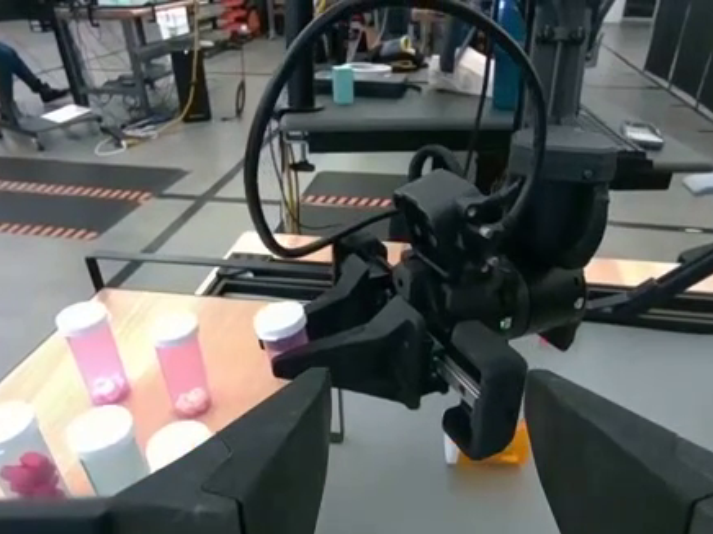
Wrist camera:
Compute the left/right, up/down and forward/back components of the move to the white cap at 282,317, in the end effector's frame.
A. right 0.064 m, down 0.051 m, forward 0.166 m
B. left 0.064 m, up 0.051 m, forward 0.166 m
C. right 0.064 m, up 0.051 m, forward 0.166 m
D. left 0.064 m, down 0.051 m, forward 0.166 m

D

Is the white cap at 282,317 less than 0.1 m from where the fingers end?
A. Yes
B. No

B

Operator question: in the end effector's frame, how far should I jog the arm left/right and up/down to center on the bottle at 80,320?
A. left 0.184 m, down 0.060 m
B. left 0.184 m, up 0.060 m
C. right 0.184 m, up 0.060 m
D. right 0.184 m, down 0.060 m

A

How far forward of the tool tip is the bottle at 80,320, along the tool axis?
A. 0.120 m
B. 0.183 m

B

